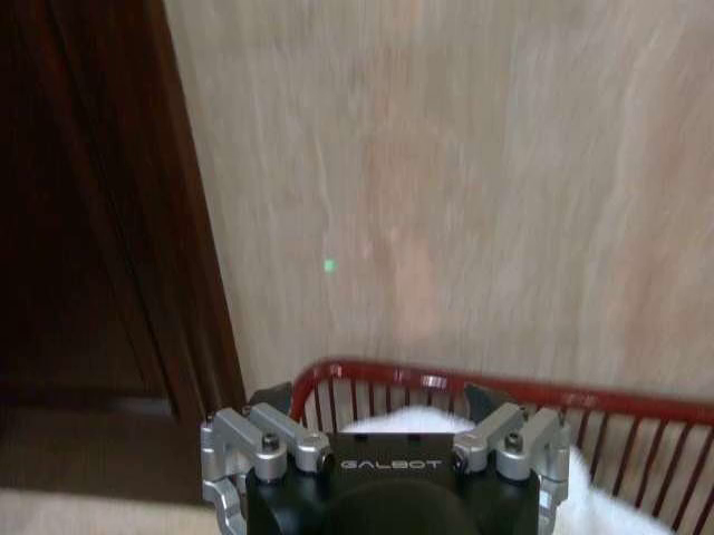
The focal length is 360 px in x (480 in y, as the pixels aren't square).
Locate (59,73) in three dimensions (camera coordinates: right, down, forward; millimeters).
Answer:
(-326, -159, 383)

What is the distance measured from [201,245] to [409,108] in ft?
0.64

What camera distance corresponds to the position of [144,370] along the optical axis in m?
0.56

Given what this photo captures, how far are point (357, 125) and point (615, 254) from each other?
215 mm

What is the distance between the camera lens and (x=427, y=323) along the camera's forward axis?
0.33 meters

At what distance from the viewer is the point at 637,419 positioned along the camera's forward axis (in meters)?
0.30

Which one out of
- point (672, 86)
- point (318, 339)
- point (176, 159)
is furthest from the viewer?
point (318, 339)

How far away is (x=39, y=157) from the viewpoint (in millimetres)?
440

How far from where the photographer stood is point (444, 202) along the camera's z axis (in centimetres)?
28.7

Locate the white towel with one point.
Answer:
(406, 421)

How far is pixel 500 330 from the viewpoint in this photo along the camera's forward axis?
322mm

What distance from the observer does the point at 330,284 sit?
1.087 feet

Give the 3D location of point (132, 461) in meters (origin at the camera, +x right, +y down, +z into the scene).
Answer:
(-0.427, 0.264, 0.658)

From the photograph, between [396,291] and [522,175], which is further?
[396,291]

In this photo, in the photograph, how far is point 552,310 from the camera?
0.31 m

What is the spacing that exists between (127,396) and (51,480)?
0.32 metres

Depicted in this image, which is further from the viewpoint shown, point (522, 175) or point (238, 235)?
point (238, 235)

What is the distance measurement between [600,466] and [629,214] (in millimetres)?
177
